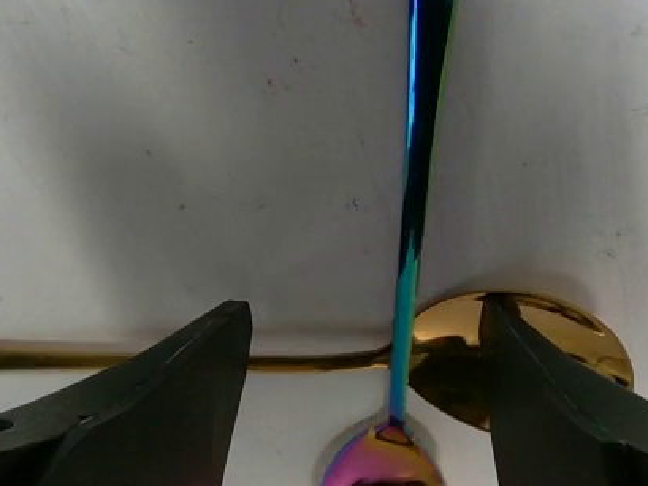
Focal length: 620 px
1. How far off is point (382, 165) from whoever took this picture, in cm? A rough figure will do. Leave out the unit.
13
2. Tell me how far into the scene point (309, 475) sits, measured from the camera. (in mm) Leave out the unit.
197
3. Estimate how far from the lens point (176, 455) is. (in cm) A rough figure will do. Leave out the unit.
10
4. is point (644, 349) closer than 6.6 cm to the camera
no
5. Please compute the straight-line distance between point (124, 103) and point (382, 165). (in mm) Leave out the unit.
52
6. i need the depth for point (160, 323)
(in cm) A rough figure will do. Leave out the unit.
16
